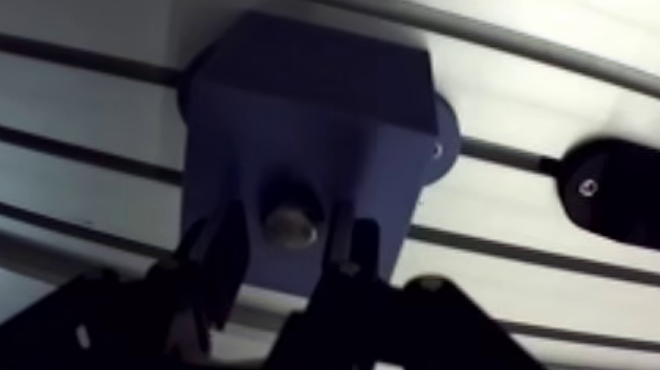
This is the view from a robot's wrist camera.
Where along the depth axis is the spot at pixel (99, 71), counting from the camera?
25.0 centimetres from the camera.
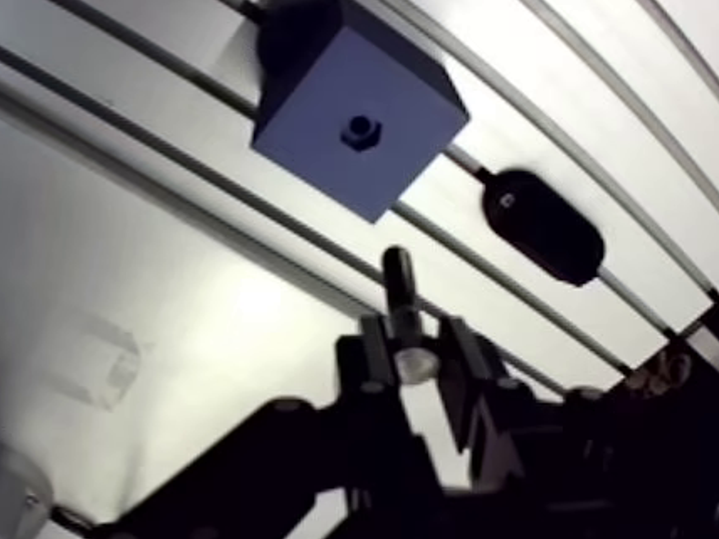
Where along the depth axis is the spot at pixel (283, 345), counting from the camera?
45.5 centimetres from the camera.
